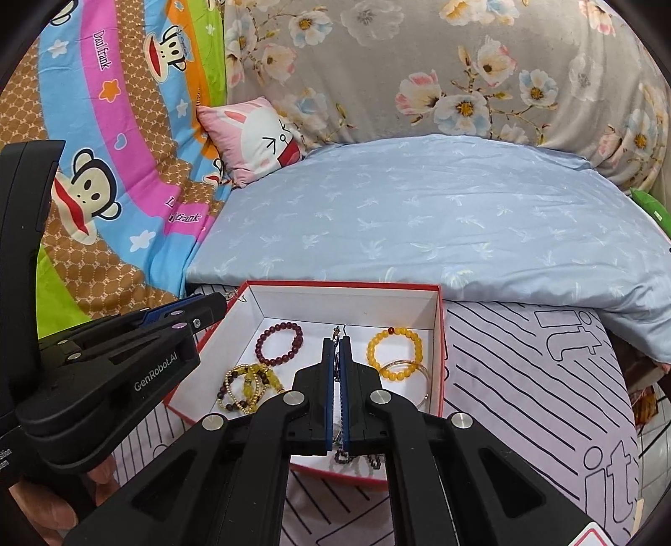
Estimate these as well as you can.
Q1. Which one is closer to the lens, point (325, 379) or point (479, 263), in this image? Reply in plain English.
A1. Point (325, 379) is closer to the camera.

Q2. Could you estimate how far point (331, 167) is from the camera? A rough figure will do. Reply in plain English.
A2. The camera is 773 mm from point (331, 167).

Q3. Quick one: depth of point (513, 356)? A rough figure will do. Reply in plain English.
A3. Close to 223 mm.

